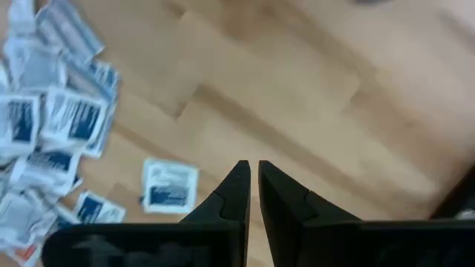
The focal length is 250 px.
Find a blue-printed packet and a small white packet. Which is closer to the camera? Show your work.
Blue-printed packet: pixel (18, 106), depth ≈ 21.0 cm
Small white packet: pixel (168, 176), depth ≈ 24.3 cm
Comparison: 21.0 < 24.3
Answer: blue-printed packet
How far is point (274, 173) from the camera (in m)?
0.09
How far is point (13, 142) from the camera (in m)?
0.21
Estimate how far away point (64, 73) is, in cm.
21.3
